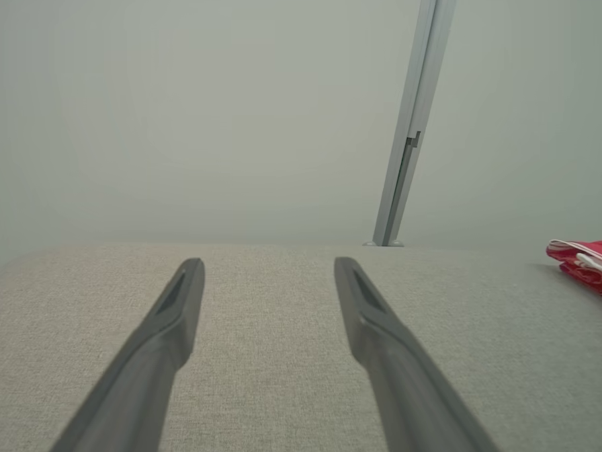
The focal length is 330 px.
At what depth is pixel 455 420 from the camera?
0.191 ft

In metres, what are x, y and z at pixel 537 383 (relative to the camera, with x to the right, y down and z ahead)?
(0.193, 0.128, 0.280)

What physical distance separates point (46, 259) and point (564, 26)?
3.255ft

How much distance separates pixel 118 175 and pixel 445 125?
0.713 meters

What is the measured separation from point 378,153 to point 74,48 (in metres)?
0.633

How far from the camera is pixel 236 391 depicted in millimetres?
245

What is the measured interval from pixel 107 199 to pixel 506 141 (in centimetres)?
89.6

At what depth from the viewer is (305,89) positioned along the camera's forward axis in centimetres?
65.5

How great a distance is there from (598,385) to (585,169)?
28.84 inches

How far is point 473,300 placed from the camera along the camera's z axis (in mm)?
384

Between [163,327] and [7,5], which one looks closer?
[163,327]

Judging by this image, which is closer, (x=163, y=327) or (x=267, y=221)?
(x=163, y=327)

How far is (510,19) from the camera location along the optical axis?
64.1 cm

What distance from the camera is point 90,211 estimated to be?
2.344 feet

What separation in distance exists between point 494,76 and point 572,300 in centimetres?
49.2

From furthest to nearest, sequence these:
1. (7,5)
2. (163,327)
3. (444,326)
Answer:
(7,5) > (444,326) > (163,327)

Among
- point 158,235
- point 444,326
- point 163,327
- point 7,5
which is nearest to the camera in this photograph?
point 163,327

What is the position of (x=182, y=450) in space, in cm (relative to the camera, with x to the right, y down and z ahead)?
(-7.4, 14.2, 20.3)

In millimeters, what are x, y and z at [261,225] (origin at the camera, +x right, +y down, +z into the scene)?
(-94, 0, 787)

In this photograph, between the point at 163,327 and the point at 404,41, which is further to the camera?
the point at 404,41

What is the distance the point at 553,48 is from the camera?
67.6 centimetres

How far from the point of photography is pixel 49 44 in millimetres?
554

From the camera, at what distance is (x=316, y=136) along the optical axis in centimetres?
70.5
